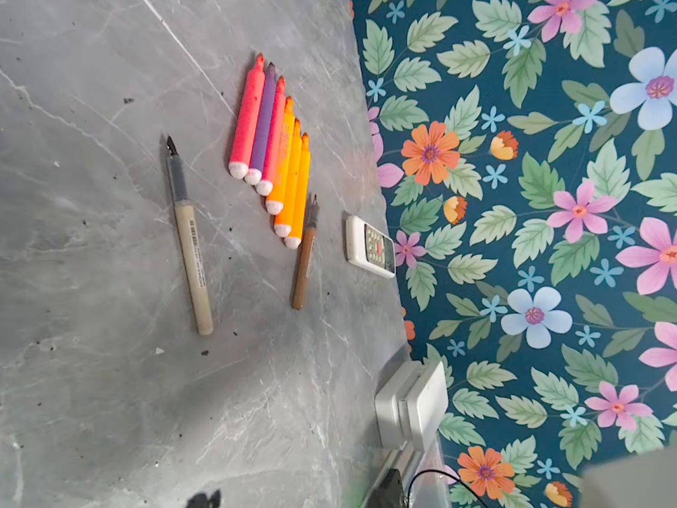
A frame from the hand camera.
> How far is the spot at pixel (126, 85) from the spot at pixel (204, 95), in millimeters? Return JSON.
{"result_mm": 71}
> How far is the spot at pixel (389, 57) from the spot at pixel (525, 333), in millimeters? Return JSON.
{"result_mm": 457}
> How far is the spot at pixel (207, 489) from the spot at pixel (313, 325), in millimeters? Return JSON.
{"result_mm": 178}
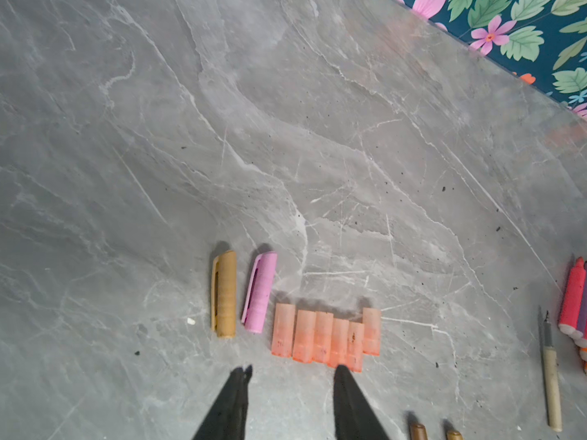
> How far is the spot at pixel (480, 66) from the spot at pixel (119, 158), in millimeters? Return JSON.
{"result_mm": 494}
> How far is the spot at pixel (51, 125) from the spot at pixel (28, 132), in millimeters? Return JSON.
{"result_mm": 13}
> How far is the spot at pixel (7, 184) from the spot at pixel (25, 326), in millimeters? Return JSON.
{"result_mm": 84}
